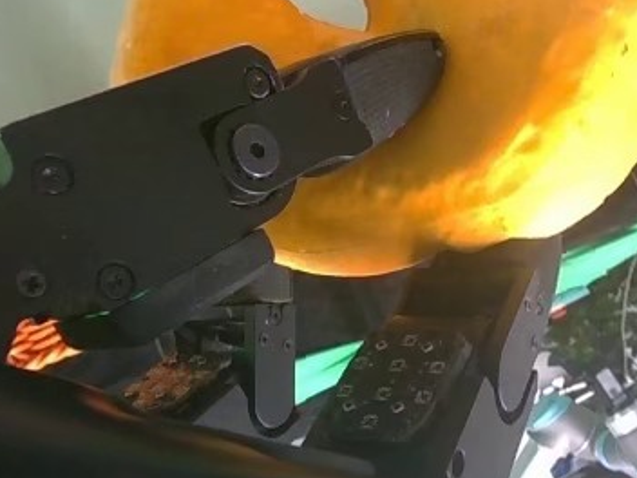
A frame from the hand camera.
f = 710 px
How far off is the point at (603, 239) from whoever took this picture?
96.8 centimetres.
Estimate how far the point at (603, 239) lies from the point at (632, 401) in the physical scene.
33.6 centimetres.
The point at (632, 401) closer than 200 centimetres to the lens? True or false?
True.
